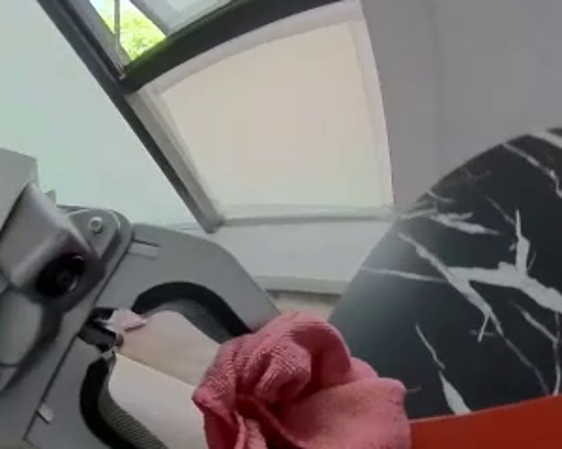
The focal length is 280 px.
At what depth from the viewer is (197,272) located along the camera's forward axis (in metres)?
0.107

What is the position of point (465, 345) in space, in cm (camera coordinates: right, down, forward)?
(11.1, 6.3, 14.5)

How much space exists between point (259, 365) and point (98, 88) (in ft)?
4.333

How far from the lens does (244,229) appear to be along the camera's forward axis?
140.4cm

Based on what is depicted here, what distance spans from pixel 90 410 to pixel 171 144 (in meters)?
1.261

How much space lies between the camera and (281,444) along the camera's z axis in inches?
3.18

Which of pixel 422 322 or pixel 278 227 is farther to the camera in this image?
pixel 278 227

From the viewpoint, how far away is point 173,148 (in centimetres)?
120.8

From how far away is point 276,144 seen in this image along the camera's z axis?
1.122m

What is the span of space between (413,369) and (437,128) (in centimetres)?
55.4

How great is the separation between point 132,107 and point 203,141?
31.2cm

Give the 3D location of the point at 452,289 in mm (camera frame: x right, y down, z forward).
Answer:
(115, 37, 176)

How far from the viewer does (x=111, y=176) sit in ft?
4.559

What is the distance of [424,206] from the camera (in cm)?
24.3

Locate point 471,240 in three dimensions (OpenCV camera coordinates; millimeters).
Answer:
(142, 5, 201)

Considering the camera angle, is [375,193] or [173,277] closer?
[173,277]

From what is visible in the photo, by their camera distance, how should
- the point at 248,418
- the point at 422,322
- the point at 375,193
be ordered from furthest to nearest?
1. the point at 375,193
2. the point at 422,322
3. the point at 248,418

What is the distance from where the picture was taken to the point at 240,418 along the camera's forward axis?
0.277 feet

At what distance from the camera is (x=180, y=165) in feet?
4.096

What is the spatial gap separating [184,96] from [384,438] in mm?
1209

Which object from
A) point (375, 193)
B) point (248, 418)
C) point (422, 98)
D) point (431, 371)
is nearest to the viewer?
point (248, 418)

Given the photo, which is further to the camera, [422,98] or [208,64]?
[208,64]

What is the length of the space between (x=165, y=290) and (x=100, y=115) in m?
1.347
